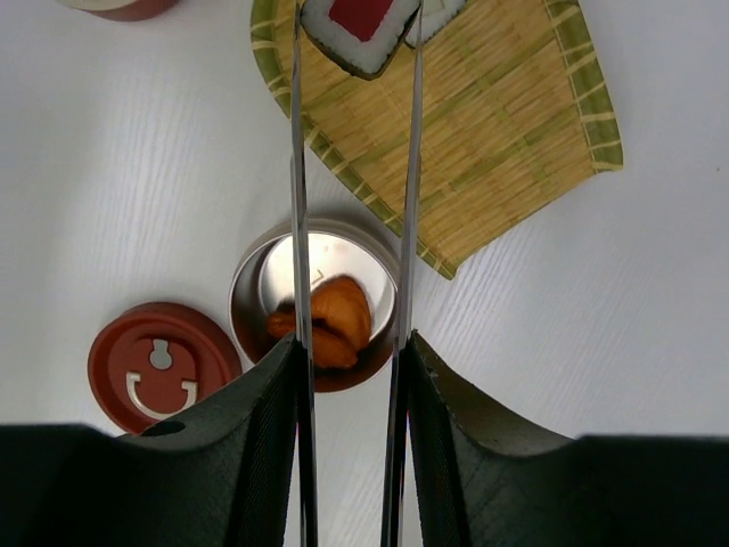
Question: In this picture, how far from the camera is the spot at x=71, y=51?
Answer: 0.291 m

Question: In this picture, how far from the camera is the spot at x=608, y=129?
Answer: 0.256 m

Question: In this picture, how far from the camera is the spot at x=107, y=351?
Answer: 0.337 m

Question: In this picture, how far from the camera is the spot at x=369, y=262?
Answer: 0.313 m

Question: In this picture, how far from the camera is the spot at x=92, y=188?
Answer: 0.316 m

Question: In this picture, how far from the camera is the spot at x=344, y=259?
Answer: 0.315 m

